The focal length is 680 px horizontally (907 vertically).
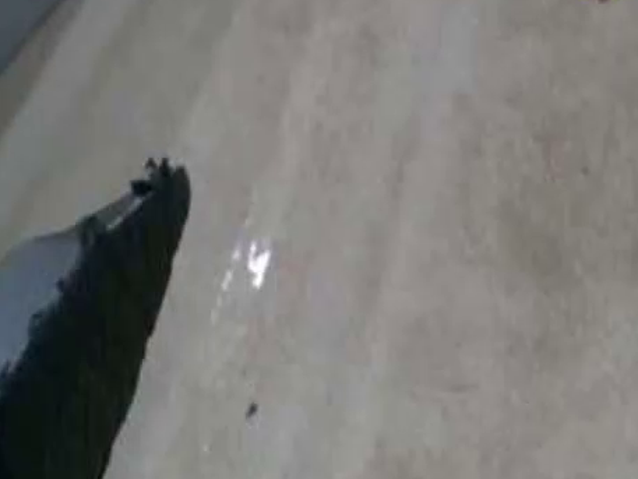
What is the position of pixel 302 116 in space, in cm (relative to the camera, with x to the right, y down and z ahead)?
(-1.6, -10.3, 76.1)

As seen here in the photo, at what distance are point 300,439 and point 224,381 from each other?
9.5cm

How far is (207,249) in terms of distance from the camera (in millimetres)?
711

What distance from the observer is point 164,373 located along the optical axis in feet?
2.133

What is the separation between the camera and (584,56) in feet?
2.082

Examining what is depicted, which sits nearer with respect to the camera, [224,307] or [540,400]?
[540,400]

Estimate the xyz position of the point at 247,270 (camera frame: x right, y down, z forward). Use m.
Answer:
(-0.065, 0.021, 0.673)

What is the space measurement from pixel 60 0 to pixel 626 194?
0.924m

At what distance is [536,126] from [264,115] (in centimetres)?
31.6

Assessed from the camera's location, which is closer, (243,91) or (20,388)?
(20,388)

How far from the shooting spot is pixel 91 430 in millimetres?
99

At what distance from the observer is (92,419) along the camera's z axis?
0.099 m

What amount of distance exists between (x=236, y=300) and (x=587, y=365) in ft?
1.070

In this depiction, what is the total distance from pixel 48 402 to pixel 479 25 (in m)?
0.691

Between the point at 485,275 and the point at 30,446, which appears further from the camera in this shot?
the point at 485,275

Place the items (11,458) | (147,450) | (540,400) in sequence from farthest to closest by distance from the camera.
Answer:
(147,450), (540,400), (11,458)

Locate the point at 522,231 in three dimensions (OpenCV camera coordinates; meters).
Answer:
(0.177, -0.005, 0.567)

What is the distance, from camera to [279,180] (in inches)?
28.34

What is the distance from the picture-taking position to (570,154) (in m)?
0.586

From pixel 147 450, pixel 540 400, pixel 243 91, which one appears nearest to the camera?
pixel 540 400

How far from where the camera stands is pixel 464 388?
1.703 ft

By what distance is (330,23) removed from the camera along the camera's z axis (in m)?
0.828

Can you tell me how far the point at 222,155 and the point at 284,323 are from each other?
0.700ft
